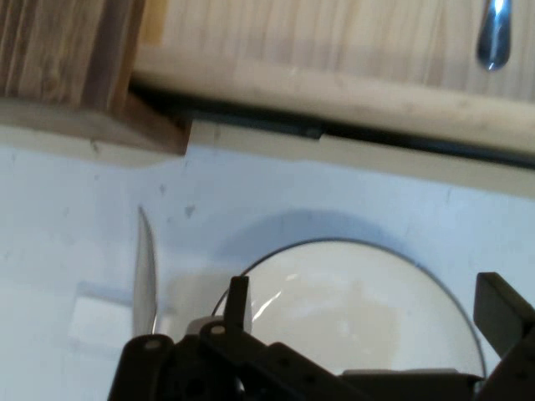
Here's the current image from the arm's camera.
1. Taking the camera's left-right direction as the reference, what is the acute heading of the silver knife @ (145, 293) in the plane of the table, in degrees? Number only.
85
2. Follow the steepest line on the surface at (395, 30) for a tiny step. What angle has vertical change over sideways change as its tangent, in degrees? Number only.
2
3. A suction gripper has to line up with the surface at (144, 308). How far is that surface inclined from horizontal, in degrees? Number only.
31
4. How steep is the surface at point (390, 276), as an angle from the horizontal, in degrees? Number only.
28
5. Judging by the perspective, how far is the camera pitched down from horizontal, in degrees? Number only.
81
